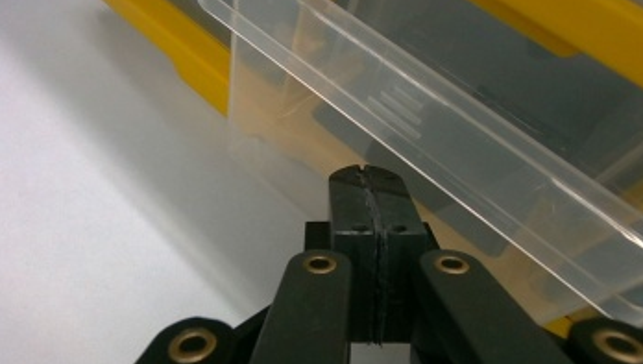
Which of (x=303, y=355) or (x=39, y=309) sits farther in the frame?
(x=39, y=309)

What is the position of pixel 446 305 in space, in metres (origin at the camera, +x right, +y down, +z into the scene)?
(0.019, 0.019, 0.060)

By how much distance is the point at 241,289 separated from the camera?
0.497ft

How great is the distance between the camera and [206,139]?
0.188 m

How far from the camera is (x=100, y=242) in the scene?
0.150 m

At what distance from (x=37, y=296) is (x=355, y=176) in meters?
0.116

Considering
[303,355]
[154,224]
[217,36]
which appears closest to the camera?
[303,355]

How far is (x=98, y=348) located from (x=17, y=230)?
0.055 metres

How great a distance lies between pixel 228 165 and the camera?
0.599 ft

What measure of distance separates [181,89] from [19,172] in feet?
0.257

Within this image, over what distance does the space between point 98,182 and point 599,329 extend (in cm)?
17.1

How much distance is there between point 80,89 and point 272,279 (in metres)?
0.130

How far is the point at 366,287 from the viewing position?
78 mm

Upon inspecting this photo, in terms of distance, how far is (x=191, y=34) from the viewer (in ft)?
0.630

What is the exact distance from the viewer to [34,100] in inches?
7.11

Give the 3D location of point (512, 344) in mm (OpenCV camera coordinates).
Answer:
(25, 21, 52)

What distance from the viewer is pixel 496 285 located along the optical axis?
0.064 meters

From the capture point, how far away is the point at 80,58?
20.1 centimetres

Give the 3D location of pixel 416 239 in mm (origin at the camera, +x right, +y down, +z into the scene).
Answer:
(19, 11, 78)

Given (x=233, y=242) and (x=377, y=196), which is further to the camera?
(x=233, y=242)

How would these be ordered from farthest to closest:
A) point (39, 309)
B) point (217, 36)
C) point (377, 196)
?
point (217, 36) > point (39, 309) > point (377, 196)

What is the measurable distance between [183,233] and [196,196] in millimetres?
18
